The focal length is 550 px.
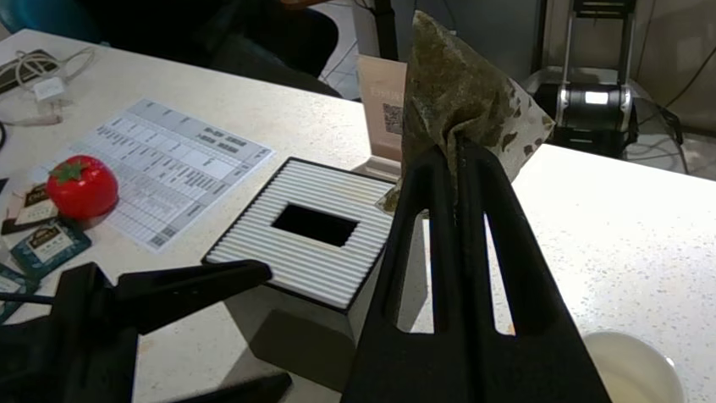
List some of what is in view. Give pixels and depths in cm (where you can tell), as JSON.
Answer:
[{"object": "tea bag", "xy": [456, 95]}, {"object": "square black box", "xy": [310, 230], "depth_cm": 47.9}]

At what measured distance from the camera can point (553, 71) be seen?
64.51 inches

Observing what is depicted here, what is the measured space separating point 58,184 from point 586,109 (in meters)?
1.08

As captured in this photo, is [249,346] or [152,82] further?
[152,82]

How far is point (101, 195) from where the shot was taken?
0.71m

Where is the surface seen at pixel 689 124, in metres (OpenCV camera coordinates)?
(1.050, -0.243, 1.619)

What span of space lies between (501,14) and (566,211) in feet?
3.99

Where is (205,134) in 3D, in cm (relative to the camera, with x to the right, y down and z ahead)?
(-22.5, -10.2, 83.1)

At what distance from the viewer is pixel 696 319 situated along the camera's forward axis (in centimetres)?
49.4

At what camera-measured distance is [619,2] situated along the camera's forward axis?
1.20m

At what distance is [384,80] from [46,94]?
60.8cm

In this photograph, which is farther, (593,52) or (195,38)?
(593,52)

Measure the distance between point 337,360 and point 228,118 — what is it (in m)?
0.50

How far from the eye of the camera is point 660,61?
4.988ft

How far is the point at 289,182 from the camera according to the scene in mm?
496

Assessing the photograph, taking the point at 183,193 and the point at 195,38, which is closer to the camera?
the point at 183,193

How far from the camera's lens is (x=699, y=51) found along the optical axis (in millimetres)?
1451

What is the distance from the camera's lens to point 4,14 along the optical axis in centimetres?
125.0
